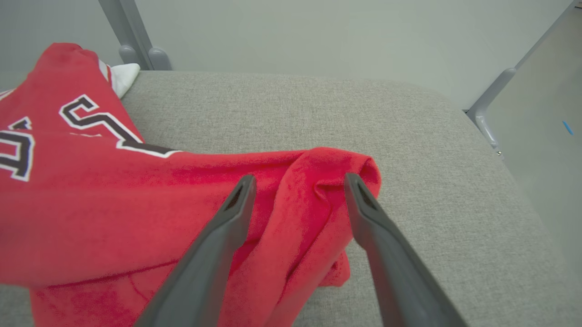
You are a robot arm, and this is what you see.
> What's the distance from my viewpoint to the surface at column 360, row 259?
Approx. 5.9 in
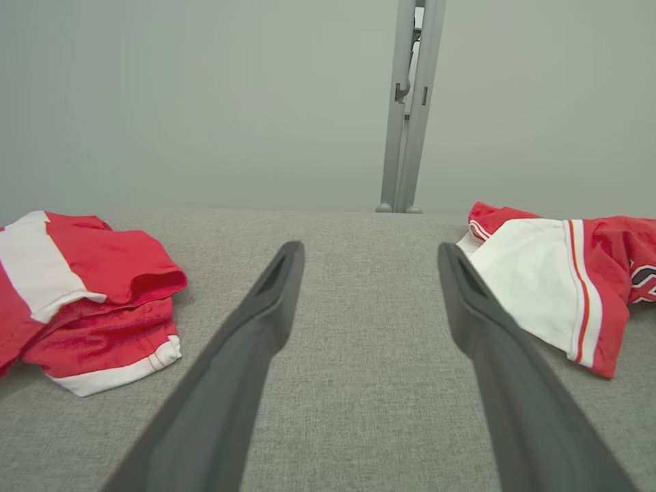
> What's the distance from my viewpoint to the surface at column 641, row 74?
Approx. 23.4 in
